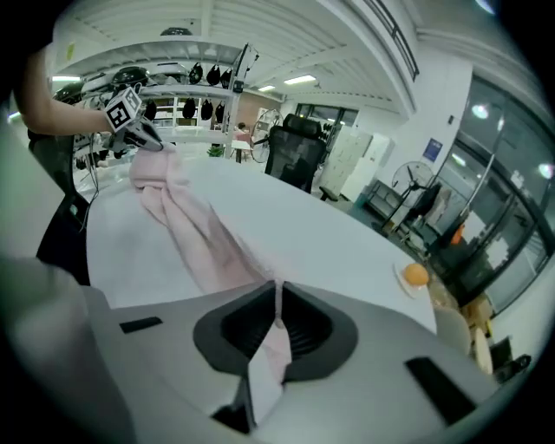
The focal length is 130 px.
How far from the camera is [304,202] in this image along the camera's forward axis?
47.9 centimetres

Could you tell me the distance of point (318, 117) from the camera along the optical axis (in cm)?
385.7

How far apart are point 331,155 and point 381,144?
49.23 inches

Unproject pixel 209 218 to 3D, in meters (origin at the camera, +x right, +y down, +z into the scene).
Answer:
(-0.157, -0.001, 0.271)

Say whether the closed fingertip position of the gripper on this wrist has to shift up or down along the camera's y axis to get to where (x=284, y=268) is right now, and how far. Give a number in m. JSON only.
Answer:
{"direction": "down", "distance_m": 0.042}

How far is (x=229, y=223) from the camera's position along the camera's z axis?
29.1cm

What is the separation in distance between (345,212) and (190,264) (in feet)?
8.356

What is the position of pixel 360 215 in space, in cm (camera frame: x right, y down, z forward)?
(163.5, -8.0, 241.1)

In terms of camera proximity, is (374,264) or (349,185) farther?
(349,185)

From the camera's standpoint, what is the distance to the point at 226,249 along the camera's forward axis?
21.8 centimetres

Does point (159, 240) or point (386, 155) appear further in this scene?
point (386, 155)

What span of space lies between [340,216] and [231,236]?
0.408m

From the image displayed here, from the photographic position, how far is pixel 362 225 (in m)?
0.480

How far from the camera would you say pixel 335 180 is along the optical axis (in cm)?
313.0

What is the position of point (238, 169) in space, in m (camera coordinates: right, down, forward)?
(-0.191, -0.228, 0.560)

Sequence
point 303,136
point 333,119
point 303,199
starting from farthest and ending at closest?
point 333,119 → point 303,136 → point 303,199

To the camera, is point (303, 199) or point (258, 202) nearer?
point (258, 202)

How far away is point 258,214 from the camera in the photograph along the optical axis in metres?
0.351

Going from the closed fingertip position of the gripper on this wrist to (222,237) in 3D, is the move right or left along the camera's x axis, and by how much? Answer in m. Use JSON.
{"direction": "left", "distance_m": 0.101}

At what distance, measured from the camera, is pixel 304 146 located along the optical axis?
1052mm

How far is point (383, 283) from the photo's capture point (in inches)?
10.78

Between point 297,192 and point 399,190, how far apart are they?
293.0 centimetres

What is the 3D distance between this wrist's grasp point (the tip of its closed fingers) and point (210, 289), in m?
0.136

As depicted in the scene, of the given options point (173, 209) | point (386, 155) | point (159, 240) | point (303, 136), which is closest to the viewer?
point (159, 240)

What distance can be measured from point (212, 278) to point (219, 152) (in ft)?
1.688

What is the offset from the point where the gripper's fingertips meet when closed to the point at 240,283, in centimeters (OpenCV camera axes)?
(-5.4, 4.6, 8.0)

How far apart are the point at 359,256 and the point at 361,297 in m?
0.131
